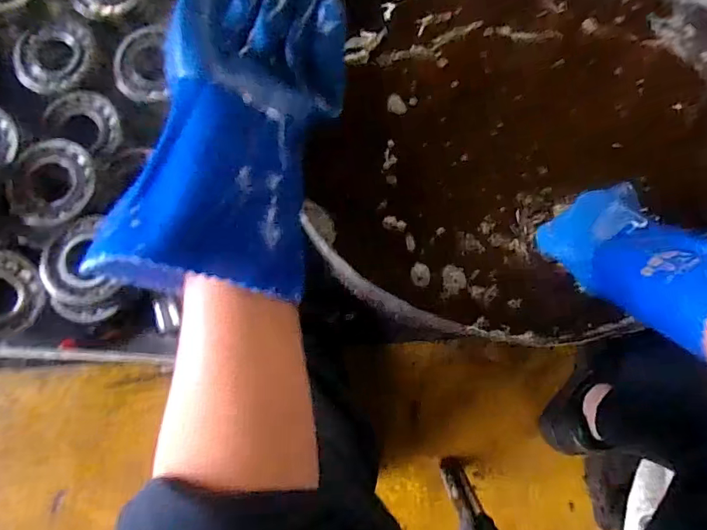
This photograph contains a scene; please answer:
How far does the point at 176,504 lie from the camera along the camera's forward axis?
240 mm

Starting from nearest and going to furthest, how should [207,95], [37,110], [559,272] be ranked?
[207,95] → [559,272] → [37,110]

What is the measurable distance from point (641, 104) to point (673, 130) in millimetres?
46

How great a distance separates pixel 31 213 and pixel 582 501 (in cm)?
91.2

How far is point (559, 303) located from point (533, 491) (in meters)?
0.43

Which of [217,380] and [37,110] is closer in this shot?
[217,380]

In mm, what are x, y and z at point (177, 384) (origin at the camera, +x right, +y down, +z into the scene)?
(-99, 68, 271)

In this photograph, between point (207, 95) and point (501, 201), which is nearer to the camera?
point (207, 95)

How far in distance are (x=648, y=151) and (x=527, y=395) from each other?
0.44 m

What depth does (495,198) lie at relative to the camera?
0.52m

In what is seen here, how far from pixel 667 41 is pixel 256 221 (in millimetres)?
553

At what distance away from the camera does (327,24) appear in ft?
1.00

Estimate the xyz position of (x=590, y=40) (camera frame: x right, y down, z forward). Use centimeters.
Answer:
(27.8, -26.3, 53.2)

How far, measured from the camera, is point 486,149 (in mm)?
528

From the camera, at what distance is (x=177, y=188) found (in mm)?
246

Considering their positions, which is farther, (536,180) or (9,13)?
(9,13)

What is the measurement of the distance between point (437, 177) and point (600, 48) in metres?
0.25

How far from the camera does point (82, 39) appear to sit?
0.69 m

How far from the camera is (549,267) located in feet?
1.61

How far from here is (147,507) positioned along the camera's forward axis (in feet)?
0.81

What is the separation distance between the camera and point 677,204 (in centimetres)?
51.4

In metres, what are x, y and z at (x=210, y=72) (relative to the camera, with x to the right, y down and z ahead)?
(-0.081, -0.110, 0.267)

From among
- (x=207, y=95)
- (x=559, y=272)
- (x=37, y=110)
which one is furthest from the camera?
(x=37, y=110)
